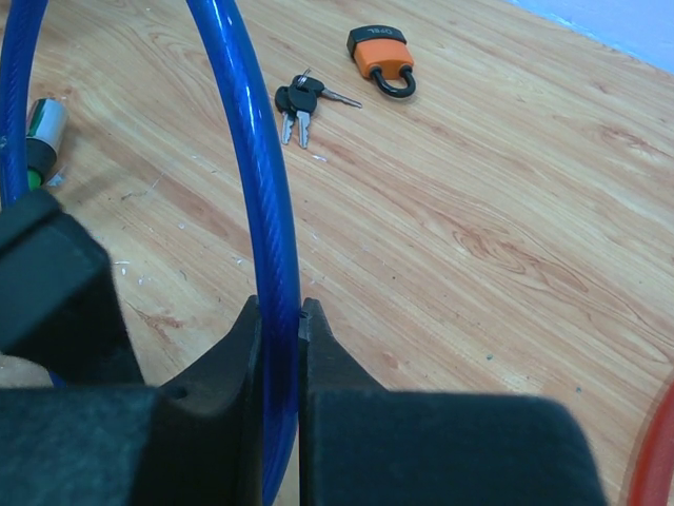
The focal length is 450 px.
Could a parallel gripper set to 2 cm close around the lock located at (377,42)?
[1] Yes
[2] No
[2]

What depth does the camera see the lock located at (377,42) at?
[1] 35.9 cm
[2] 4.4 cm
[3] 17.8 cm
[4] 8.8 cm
[1]

